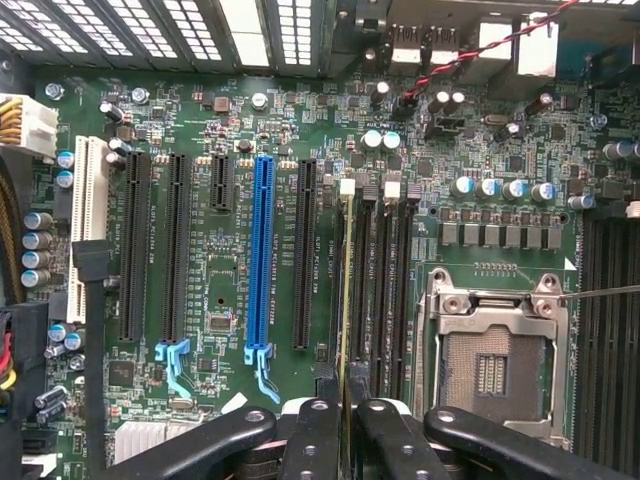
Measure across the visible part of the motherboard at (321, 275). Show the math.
Physical size ≈ 26.6 cm
Endpoints: (33, 274), (579, 277)
Size in the image = √((579 − 33)² + (277 − 274)²) = 546 px
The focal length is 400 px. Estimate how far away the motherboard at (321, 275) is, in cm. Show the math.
Distance from the camera = focal length × physical size / size in the image = 400 × 26.6 / 546 = 19.5 cm
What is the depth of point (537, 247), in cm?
19.1
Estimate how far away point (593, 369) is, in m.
0.20
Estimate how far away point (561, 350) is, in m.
0.19
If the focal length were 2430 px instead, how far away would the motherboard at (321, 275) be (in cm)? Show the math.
Distance from the camera = focal length × physical size / size in the image = 2430 × 26.6 / 546 = 118.4 cm
